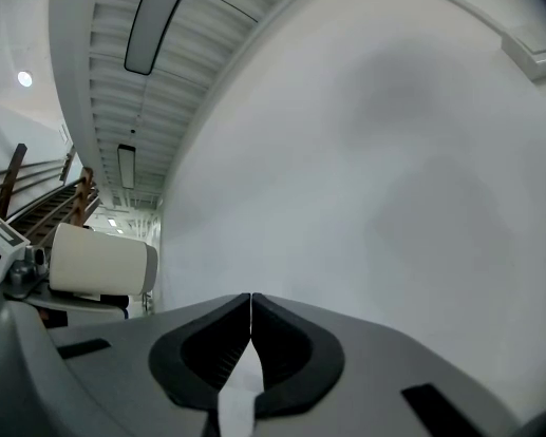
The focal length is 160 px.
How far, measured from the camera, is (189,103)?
1217 mm

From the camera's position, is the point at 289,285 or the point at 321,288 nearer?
the point at 321,288

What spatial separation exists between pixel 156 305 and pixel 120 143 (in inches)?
103.20

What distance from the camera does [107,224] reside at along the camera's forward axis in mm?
3680

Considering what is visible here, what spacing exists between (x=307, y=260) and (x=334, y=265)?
0.193 ft

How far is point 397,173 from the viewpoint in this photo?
0.220 meters

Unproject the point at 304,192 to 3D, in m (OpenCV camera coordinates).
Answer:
(0.070, -0.057, 0.349)

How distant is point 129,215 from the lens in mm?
3521

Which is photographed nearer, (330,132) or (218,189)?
(330,132)

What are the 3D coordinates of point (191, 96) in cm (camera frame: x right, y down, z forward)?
(-71.7, -113.8, 114.6)

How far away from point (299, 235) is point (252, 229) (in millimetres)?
166

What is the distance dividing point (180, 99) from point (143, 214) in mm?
3636

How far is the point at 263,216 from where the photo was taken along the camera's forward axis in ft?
1.437

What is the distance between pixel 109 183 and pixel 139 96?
240.9cm

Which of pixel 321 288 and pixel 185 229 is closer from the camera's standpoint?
pixel 321 288

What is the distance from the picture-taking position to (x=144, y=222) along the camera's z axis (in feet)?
13.489

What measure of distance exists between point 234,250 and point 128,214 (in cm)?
489.4

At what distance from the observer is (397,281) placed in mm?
206

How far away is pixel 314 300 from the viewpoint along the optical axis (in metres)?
0.304

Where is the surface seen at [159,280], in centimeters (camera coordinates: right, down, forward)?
(-167.7, 93.8, 195.1)

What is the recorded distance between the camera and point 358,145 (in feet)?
0.877

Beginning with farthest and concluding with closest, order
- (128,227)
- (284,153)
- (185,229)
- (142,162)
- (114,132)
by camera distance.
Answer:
1. (128,227)
2. (142,162)
3. (114,132)
4. (185,229)
5. (284,153)

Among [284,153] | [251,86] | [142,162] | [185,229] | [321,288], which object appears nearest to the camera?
[321,288]
